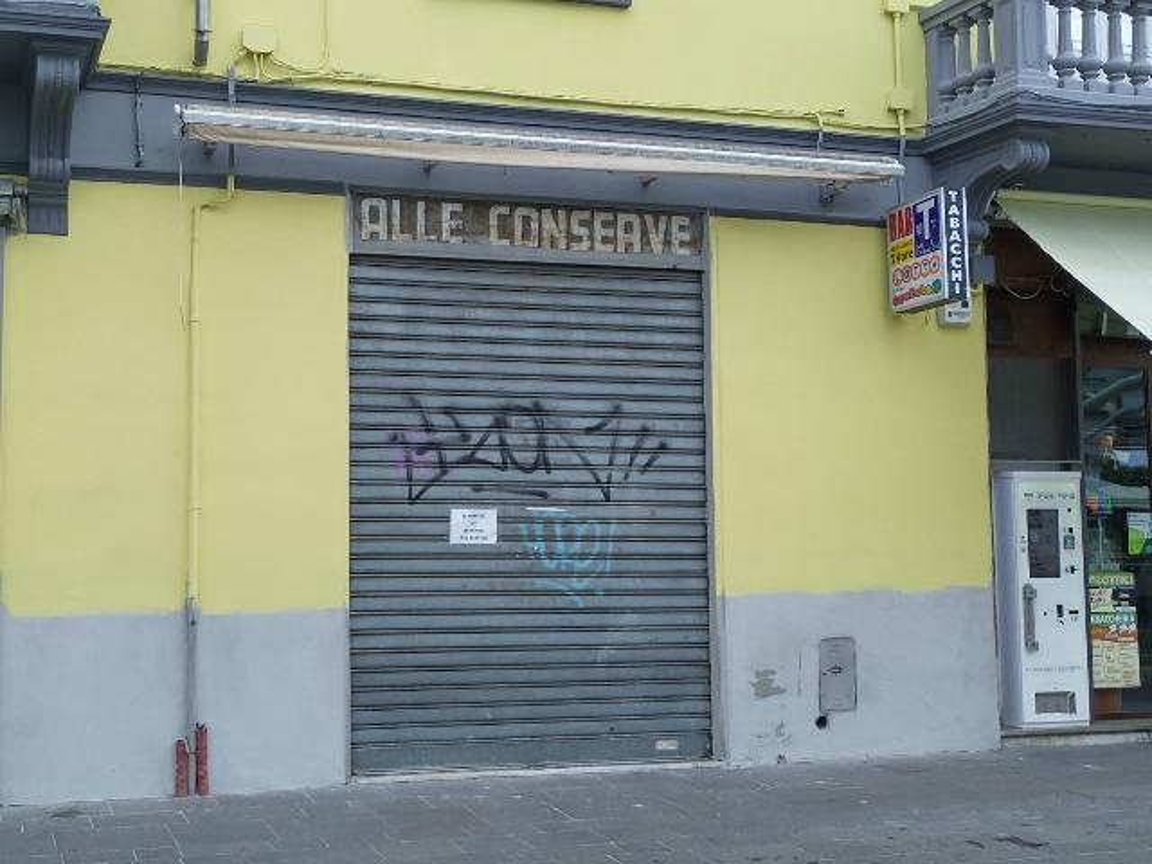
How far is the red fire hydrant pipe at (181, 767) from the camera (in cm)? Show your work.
Edge pixels: (181, 738), (180, 797)
Real size ≈ 35.6 cm
Size in pixels = sqrt((181 - 180)^2 + (797 - 738)^2) = 59 px
Focal length ≈ 1470 px
Depth = focal length * real size / size in pixels = 1470 * 35.6 / 59 = 887.0 cm
